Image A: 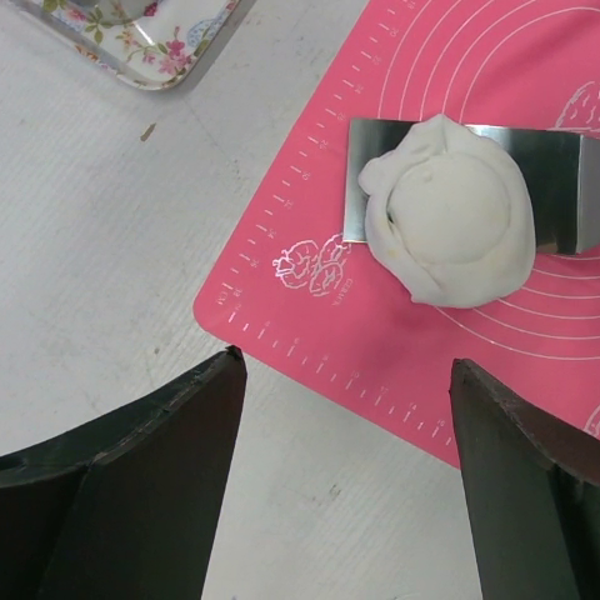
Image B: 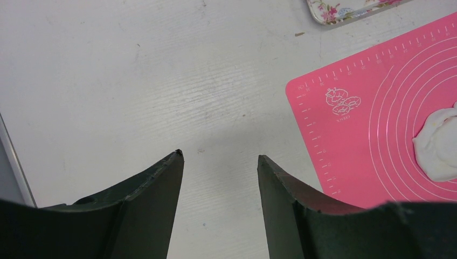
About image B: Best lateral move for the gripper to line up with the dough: right.
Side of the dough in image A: right.
